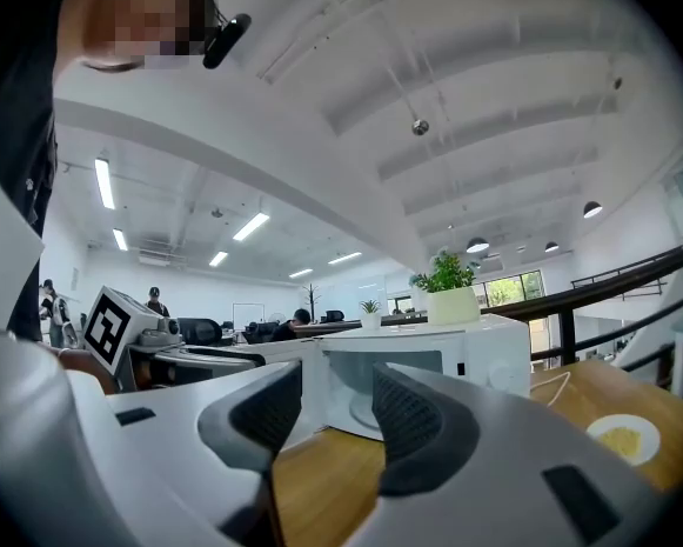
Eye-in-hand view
Which of these is closer to the viewer: pixel x=270, y=191 or pixel x=353, y=128? Tell me briefly. The closer one is pixel x=270, y=191.
how far away is pixel x=248, y=282 from the camera in this shot
Tell me briefly. Depth: 19.1 feet.
whether pixel x=316, y=148 is farther from the viewer than pixel x=487, y=335
Return a boolean. true
Let me know the depth of pixel x=229, y=215. Tell me briefly. I'd estimate 11.6 feet.
How far does the camera sit from pixel x=423, y=205? Tell me briefly. Around 12.9 feet.
